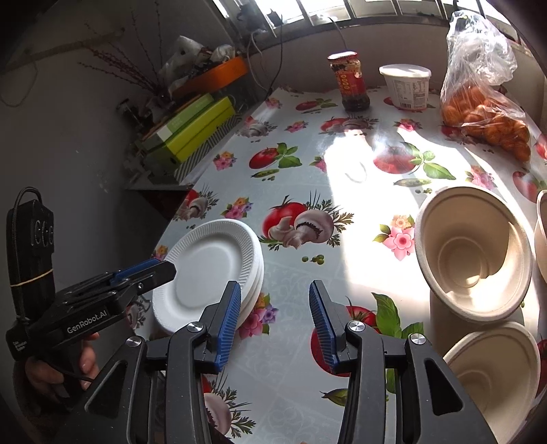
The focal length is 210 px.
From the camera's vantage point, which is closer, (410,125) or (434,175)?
(434,175)

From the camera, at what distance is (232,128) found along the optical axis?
627 mm

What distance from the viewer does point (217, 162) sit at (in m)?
0.448

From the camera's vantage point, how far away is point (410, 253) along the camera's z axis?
0.181 metres

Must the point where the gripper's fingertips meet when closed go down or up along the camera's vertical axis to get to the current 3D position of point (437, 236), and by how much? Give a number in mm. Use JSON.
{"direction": "up", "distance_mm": 32}

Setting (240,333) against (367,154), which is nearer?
(240,333)

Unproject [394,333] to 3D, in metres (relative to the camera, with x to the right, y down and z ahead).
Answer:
(0.107, 0.089, 0.147)

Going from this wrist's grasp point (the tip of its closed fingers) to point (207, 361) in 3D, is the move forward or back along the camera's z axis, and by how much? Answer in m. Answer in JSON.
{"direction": "back", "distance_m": 0.073}

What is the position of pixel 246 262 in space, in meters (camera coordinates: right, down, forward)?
(-0.031, 0.035, 0.238)

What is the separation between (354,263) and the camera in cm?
20.4

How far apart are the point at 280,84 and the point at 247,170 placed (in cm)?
45.4

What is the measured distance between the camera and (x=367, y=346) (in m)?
0.063

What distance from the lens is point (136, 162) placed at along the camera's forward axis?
85.1 cm

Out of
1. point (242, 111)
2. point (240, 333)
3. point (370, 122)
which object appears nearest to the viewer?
point (240, 333)

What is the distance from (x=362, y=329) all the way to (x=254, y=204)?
0.905 feet

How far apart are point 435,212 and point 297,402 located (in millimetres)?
213

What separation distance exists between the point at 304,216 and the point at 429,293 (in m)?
0.178

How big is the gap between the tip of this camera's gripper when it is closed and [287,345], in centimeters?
9.1

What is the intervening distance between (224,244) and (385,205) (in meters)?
0.215

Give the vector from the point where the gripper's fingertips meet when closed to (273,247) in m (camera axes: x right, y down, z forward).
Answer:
(0.000, -0.018, 0.133)

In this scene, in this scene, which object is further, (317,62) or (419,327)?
(317,62)

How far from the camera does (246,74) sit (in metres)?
0.614

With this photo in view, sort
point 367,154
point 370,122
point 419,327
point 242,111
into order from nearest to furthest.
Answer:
point 419,327
point 367,154
point 370,122
point 242,111

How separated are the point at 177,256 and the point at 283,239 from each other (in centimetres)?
16.8

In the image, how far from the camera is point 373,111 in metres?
0.364

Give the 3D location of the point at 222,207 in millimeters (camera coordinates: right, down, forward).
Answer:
(-89, -43, 362)

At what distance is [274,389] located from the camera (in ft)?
0.519
